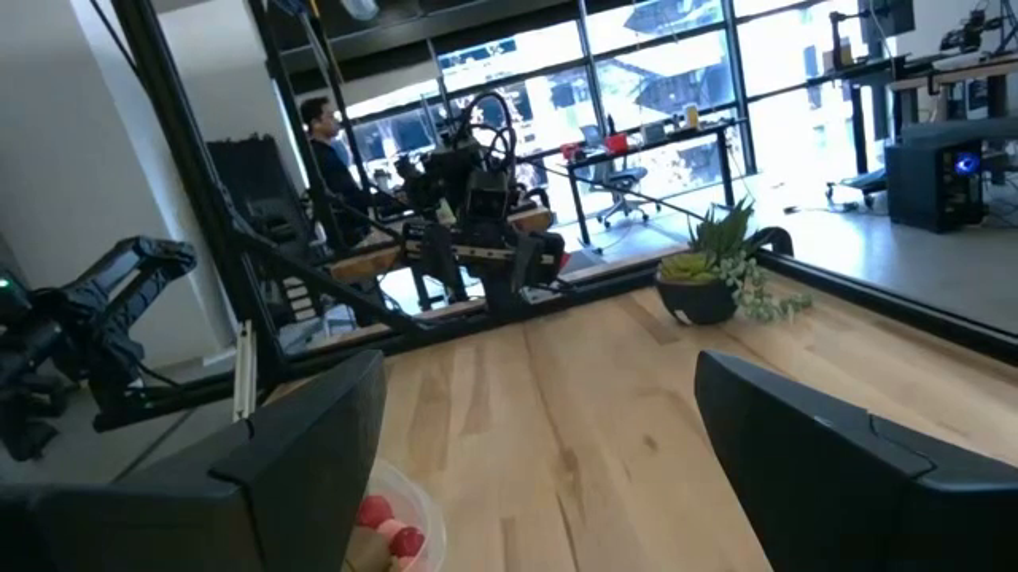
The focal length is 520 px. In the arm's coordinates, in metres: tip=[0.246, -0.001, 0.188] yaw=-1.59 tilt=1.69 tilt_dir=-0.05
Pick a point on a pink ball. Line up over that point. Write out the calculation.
Pink ball: pixel (390, 526)
Where the gripper would land: below the picture
Error right in the picture ≈ -0.131 m
Error up in the picture ≈ 0.192 m
Picture right, in the arm's axes = (cos(yaw), sin(yaw)) = (cos(-1.59), sin(-1.59)) = (-0.019, -1.000)
Picture up, in the arm's axes = (-sin(yaw), cos(yaw)) = (1.000, -0.019)
Move = error right · picture right + error up · picture up = -0.131 · (-0.019, -1.000) + 0.192 · (1.000, -0.019) = (0.194, 0.127) m
Goal = tip + move = (0.246, -0.001) + (0.194, 0.127) = (0.440, 0.126) m
Length of the move = √(0.194² + 0.127²) = 0.232 m
Lined up already (within 0.02 m)? 0.232 ≥ 0.02, so no
